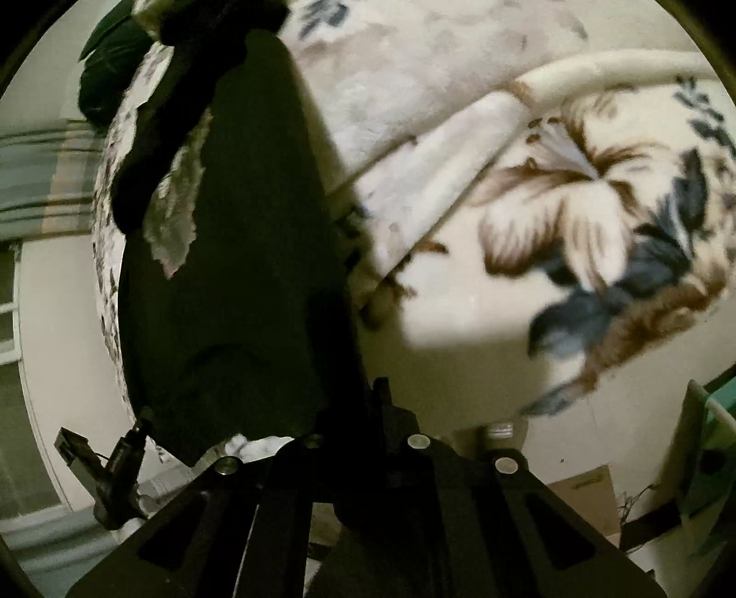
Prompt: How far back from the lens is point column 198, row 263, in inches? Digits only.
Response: 6.9

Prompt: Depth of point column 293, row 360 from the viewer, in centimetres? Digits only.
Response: 16.1

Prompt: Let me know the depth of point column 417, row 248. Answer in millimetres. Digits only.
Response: 148

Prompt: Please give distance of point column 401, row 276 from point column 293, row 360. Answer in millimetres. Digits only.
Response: 79

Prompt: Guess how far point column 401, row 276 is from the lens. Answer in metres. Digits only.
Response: 0.153

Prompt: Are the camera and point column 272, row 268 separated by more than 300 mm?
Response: no

